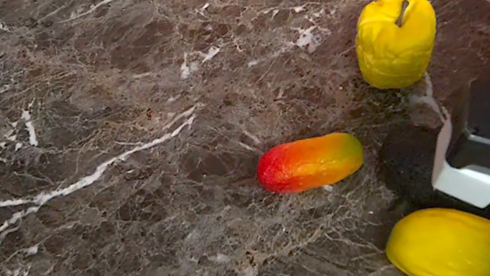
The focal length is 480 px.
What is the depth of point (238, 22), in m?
0.464
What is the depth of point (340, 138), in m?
0.360
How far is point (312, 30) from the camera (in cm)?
44.9
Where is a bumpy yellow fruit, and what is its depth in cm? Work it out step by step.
Position in the image: (396, 26)
Opposite edges: (356, 41), (434, 41)
Size in pixels = 434 - 356 = 78 px
Physical size: about 5.7 cm
Depth = focal length * physical size / size in pixels = 480 * 5.7 / 78 = 35.1 cm
